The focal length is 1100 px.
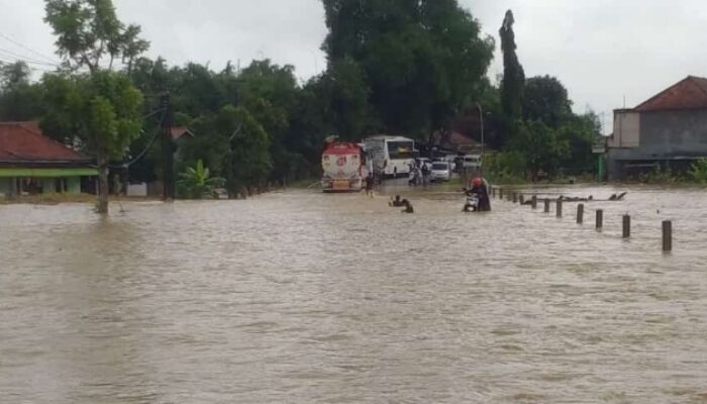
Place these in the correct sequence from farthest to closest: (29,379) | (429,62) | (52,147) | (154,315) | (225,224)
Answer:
(429,62) → (52,147) → (225,224) → (154,315) → (29,379)

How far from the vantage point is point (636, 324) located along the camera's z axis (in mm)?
12656

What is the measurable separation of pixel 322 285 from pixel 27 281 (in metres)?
4.87

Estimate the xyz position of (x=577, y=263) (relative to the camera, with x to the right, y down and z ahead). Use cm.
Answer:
(402, 110, 1973)

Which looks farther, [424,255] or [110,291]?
[424,255]

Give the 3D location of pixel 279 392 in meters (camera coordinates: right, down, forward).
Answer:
(-0.62, 1.60, 9.20)

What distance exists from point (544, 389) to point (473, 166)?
70798 millimetres

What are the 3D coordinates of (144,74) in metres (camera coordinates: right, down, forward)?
(-13.69, -8.38, 72.00)

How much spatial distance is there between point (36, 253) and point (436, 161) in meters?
51.1

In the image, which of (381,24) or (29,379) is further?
(381,24)

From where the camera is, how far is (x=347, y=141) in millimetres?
71125

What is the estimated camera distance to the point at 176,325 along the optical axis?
12.9m

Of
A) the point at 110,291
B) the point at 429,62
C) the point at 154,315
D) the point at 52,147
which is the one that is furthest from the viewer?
the point at 429,62

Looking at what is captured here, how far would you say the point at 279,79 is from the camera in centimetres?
7538

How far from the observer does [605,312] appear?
1360cm

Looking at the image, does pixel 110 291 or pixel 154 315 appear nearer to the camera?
pixel 154 315

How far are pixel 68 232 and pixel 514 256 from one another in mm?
12929

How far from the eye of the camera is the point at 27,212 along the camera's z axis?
38781 mm

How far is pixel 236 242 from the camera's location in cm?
2494

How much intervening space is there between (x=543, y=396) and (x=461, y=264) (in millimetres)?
10790

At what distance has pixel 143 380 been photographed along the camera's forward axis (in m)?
9.77

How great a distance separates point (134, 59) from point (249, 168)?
63.0 feet

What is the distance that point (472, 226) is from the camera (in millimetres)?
29172
